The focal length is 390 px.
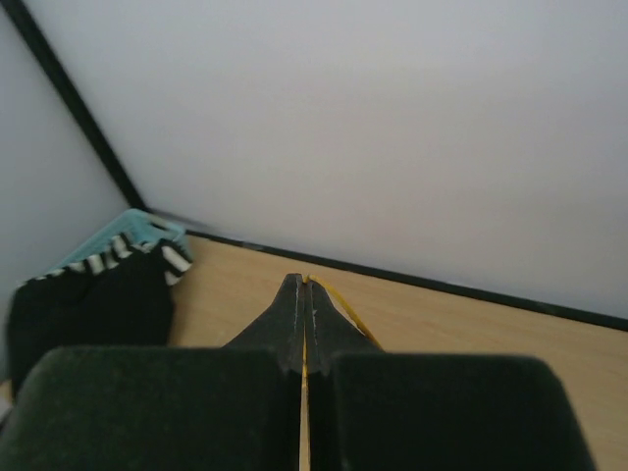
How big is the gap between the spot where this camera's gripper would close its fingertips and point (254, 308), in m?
0.63

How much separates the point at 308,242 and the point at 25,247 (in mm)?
591

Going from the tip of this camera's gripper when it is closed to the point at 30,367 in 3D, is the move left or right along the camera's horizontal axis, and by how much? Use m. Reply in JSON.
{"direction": "left", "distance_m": 0.019}

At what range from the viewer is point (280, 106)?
2.018ft

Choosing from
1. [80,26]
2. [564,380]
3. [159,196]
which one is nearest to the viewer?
[564,380]

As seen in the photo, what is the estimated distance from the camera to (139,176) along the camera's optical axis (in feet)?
3.05

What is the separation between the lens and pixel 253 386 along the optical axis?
0.04m

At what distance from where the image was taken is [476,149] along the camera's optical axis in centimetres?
53.1

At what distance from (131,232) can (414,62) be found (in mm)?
777

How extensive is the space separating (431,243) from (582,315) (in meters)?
0.27

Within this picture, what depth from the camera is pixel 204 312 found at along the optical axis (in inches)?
30.37

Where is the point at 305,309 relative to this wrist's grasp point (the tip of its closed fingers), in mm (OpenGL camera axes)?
(3, -2, 44)

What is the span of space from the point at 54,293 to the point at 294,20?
24.99 inches

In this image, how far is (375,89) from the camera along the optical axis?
531mm

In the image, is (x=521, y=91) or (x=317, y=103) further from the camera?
(x=317, y=103)

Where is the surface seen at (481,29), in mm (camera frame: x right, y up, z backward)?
(186, 234, -430)

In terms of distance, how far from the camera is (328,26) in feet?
1.63

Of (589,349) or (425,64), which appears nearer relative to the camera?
(425,64)

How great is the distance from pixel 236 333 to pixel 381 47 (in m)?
0.53

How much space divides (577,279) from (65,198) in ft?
3.34

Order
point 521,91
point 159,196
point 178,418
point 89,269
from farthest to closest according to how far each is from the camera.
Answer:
point 159,196 > point 89,269 > point 521,91 > point 178,418

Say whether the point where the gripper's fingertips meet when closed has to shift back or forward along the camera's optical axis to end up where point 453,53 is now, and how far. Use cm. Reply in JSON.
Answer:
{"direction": "forward", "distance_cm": 30.9}

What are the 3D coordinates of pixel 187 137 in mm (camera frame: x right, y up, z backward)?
(-254, 198, -761)

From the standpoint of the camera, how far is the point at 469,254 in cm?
67.3

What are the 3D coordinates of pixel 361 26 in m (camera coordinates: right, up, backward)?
(0.057, 0.265, -0.479)

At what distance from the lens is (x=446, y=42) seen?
0.45 m
